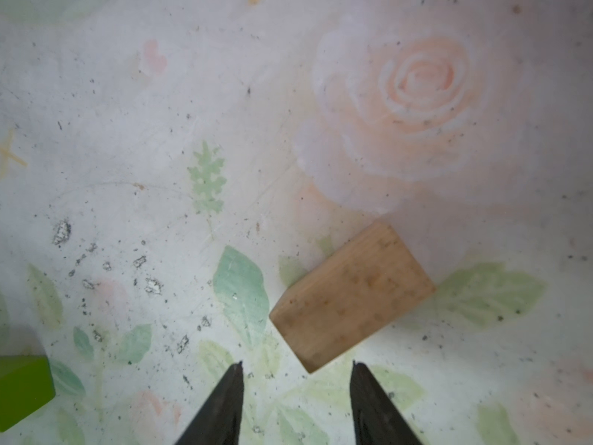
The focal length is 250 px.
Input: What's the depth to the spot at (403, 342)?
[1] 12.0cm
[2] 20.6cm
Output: 1
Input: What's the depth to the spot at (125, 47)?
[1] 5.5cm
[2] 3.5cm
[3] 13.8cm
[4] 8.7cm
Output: 3
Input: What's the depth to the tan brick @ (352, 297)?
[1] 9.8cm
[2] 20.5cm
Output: 1
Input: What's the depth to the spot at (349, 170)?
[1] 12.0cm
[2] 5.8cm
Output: 1
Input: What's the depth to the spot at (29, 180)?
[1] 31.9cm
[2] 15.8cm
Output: 2
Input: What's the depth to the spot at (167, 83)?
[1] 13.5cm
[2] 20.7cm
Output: 1
